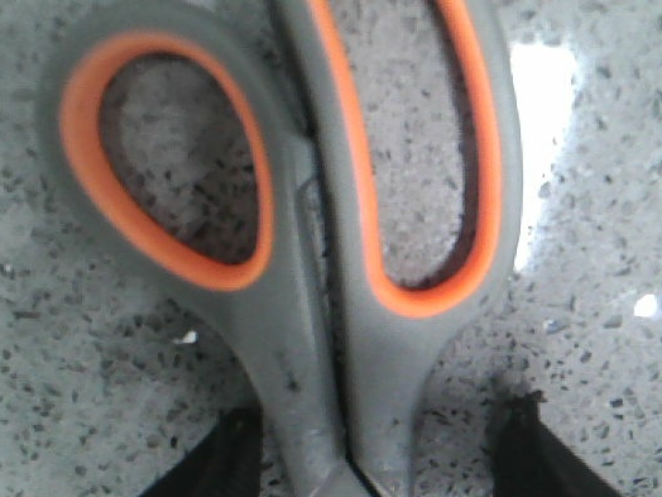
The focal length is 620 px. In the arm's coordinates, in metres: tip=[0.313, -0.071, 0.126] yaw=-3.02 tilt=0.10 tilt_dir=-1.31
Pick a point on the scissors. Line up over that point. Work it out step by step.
Scissors: at (348, 460)
Going straight down, the gripper lands at: (378, 455)
Gap right in the picture ≈ -0.005 m
Gap up in the picture ≈ -0.002 m
Picture right, in the arm's axes = (cos(yaw), sin(yaw)) = (cos(-3.02), sin(-3.02)) = (-0.993, -0.121)
Picture up, in the arm's axes = (-sin(yaw), cos(yaw)) = (0.121, -0.993)
Move = gap right × picture right + gap up × picture up = -0.005 × (-0.993, -0.121) + (-0.002) × (0.121, -0.993) = (0.005, 0.003) m
New position = tip + move = (0.313, -0.071) + (0.005, 0.003) = (0.318, -0.068) m
Distance to move = √(0.005² + 0.003²) = 0.006 m
Lined up to begin with (within 0.02 m)? 0.006 < 0.02, so yes
